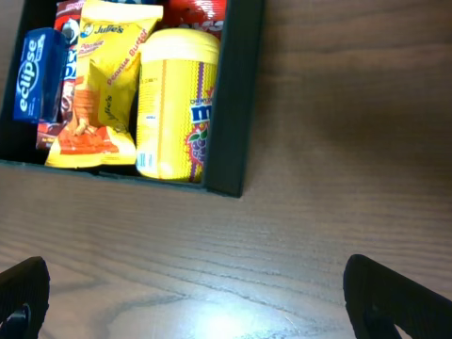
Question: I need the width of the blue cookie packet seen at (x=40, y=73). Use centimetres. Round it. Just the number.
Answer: 4

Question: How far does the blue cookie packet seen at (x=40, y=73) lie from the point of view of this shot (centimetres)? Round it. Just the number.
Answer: 25

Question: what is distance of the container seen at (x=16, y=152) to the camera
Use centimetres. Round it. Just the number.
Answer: 27

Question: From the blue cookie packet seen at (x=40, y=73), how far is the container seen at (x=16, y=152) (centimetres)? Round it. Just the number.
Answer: 7

